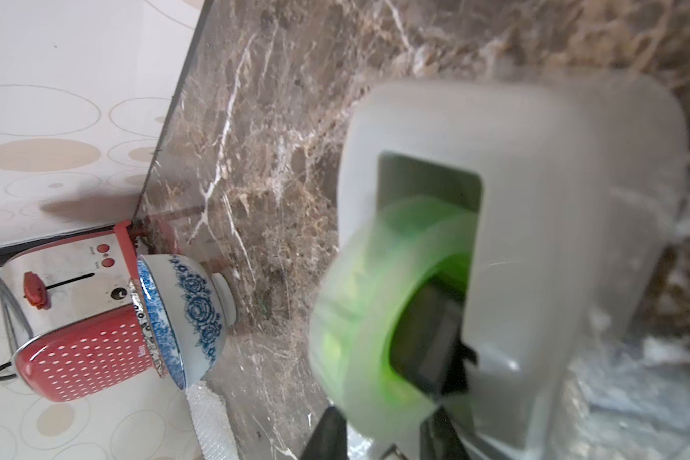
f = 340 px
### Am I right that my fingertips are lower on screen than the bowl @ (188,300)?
yes

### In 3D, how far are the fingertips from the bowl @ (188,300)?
around 0.230 metres

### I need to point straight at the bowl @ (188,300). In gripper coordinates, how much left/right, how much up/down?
0.155 metres to the left / 0.077 metres down

